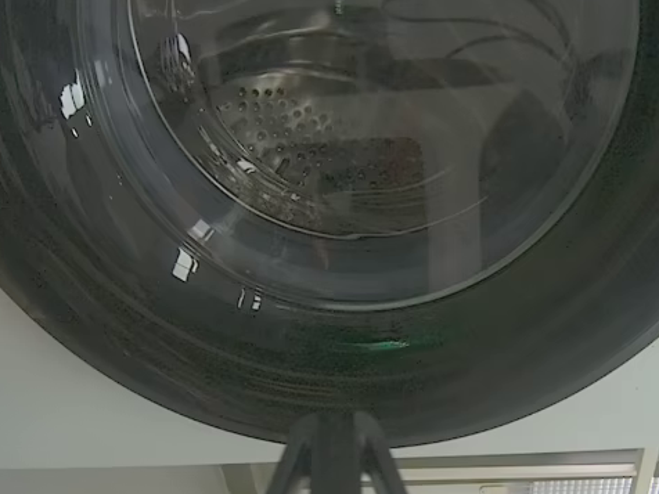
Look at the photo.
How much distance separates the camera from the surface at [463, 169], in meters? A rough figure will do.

Depth: 0.42 m.

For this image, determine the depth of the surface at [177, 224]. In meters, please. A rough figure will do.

Approximately 0.44 m.

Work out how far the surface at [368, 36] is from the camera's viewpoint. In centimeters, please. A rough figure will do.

Looks like 41 cm.

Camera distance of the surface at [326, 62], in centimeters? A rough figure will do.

Looks like 42 cm.

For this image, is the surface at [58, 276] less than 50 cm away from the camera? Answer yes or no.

yes

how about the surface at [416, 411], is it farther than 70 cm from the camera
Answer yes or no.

no

